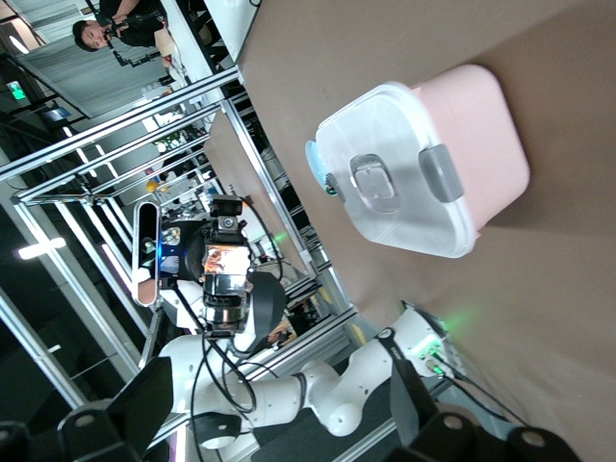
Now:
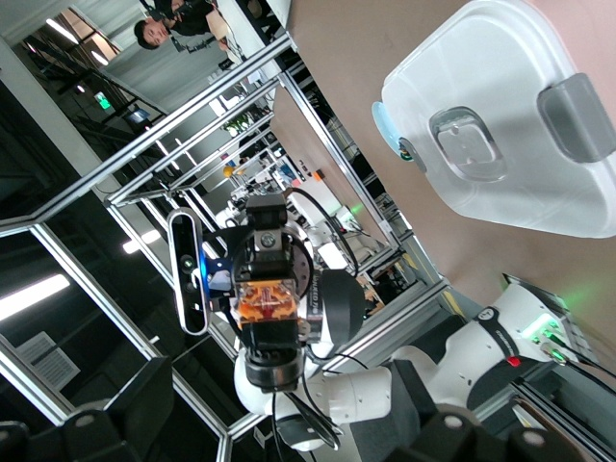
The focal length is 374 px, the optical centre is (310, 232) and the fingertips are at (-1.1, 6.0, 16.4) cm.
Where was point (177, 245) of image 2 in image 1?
[141, 228]
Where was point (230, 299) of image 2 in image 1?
[177, 280]
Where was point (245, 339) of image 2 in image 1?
[207, 288]
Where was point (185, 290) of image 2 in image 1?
[143, 266]
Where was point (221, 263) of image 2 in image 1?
[174, 249]
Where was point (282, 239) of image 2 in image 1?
[236, 226]
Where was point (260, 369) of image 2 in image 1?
[215, 309]
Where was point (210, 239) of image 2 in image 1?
[167, 227]
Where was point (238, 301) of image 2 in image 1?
[205, 260]
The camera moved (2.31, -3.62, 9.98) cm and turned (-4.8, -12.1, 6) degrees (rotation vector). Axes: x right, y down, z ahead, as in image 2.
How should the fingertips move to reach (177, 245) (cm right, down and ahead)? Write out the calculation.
In image 1: (141, 228)
Lens distortion: small
With the camera's turn undone = (141, 228) rotated by (4.8, 12.1, -6) degrees = (228, 210)
Parallax in x = 228 - 177 = 51 px
Pixels from centre = 228 - 310 = -82 px
Depth = (focal length · move right - pixels from centre · move ahead) / parallax = (374 · 2.31 - (-82) · 9.98) / 51 = (863.94 - (-818.36)) / 51 = 1682.3 / 51 = 33.0 cm
Right of the camera = (x - centre x) · depth / focal length = (177 - 310) · 33.0 / 374 = -11.7 cm
Down from the camera = (y - centre y) · depth / focal length = (245 - 232) · 33.0 / 374 = 1.1 cm
From the fingertips = (right, down, depth) - fingertips = (-11.7, 1.1, 33.0) - (-1.1, 6.0, 16.4) = (-10.6, -4.9, 16.6) cm
Is that point where the fingertips would close? no
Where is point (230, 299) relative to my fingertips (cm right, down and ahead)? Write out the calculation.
In image 1: (177, 280)
Lens distortion: small
With the camera's turn undone = (177, 280) rotated by (4.8, 12.1, -6) degrees = (265, 256)
Parallax in y = 256 - 299 = -43 px
Pixels from centre = 256 - 232 = 24 px
Depth = (focal length · move down - pixels from centre · move ahead) / parallax = (374 · (-3.62) - 24 · 9.98) / (-43) = (-1353.88 - 239.52) / (-43) = -1593.4 / (-43) = 37.1 cm
Right of the camera = (x - centre x) · depth / focal length = (230 - 310) · 37.1 / 374 = -7.9 cm
Down from the camera = (y - centre y) · depth / focal length = (299 - 232) · 37.1 / 374 = 6.6 cm
From the fingertips = (right, down, depth) - fingertips = (-7.9, 6.6, 37.1) - (-1.1, 6.0, 16.4) = (-6.8, 0.6, 20.7) cm
Is that point where the fingertips would close? no
